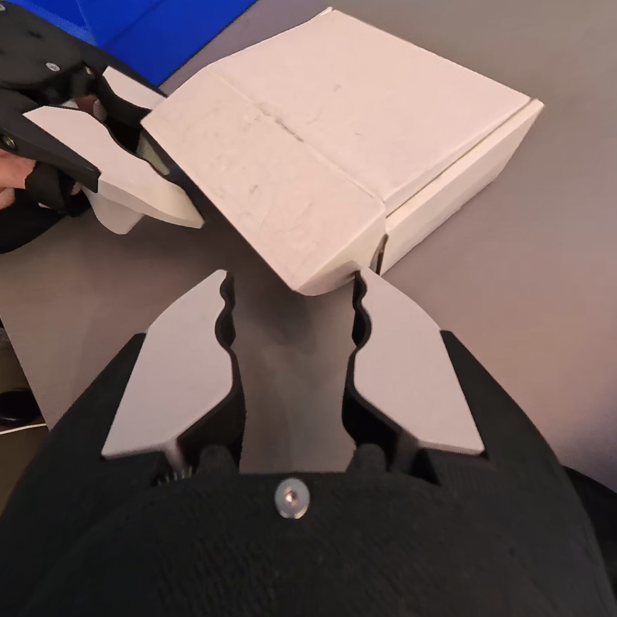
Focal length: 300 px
Prompt: the spot at (12, 467) further than 40 cm from cam
(Y/N)
Response: N

Prompt: Please tell me the depth of the box at (384, 106) as seen from the camera.
Response: About 14.6 cm from the camera.

Prompt: Let me know whether the spot at (546, 96) is farther from the camera than 50 cm. (Y/N)
Response: N

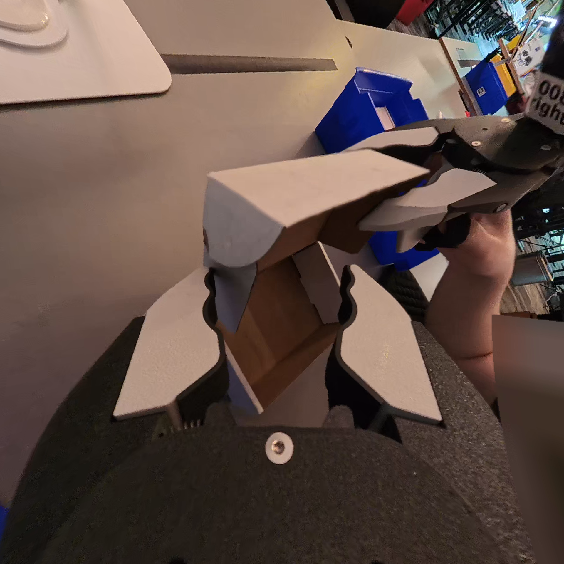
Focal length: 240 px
Prompt: the white mailer box at (305, 189) further than 6 cm from cam
(Y/N)
Response: Y

Prompt: Please tell me the depth of the grey table at (91, 213) as seen from the camera.
Response: About 19.8 cm from the camera.

Prompt: Let me know whether the spot at (542, 210) is farther from the camera than 150 cm. (Y/N)
Response: Y

